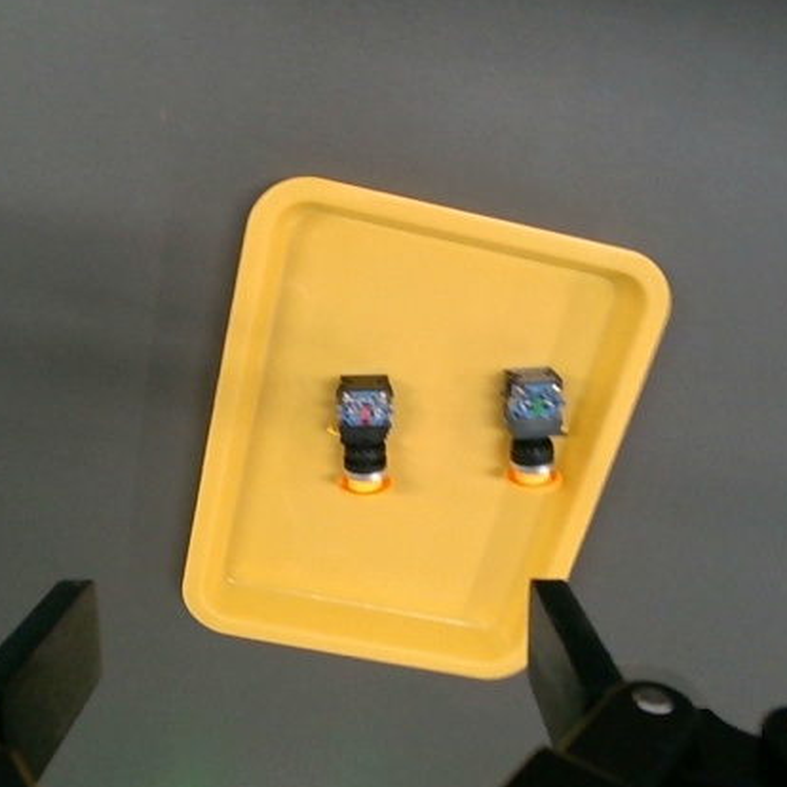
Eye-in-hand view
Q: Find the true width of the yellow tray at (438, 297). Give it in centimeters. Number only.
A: 26.4
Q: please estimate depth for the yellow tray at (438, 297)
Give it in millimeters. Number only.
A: 479
